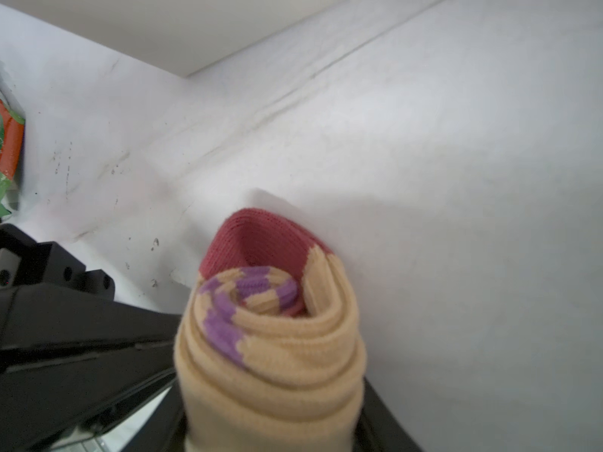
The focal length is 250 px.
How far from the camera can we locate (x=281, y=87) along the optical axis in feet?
0.304

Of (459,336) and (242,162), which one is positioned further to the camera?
(242,162)

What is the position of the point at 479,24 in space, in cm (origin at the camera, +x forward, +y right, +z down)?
(6.9, 4.5, -4.8)

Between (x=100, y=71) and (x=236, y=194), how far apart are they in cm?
13.3

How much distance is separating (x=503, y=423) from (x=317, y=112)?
0.104 meters

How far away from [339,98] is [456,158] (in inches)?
1.51

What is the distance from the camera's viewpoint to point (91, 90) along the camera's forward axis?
0.151 m

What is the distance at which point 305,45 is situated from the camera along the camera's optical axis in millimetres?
87

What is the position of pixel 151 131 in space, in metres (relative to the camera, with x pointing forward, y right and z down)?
(0.129, -0.084, -0.049)

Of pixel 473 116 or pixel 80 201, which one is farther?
pixel 80 201

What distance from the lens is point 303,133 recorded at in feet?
0.302

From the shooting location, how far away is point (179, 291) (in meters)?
0.137

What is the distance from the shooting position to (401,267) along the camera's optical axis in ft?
0.286

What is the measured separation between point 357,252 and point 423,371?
0.041 meters

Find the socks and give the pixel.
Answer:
(268,344)

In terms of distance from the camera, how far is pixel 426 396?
0.299 ft

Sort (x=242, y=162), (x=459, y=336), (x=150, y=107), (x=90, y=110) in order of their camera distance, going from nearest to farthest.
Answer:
(x=459, y=336), (x=242, y=162), (x=150, y=107), (x=90, y=110)

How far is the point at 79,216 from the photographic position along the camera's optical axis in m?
0.179
